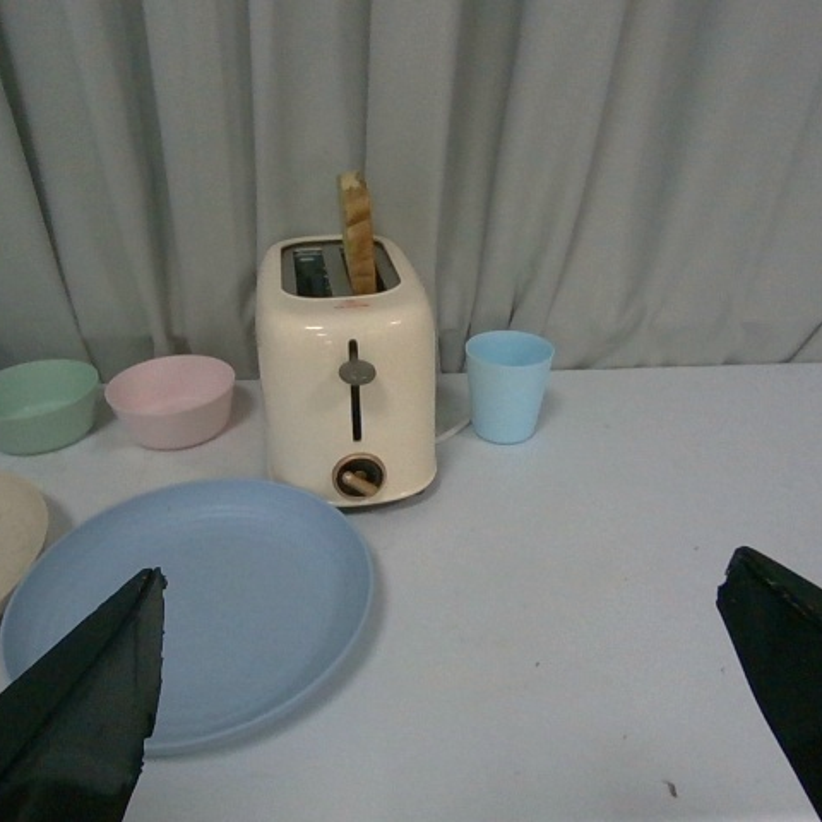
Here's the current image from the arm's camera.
1. How far sideways must you move the gripper to be aligned with the blue plate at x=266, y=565? (in meters)
Estimate: 0.07m left.
2. How far in front of the tool tip does the blue plate sit along the approach axis, ignoring sideways offset? (in meters)
About 0.29m, forward only.
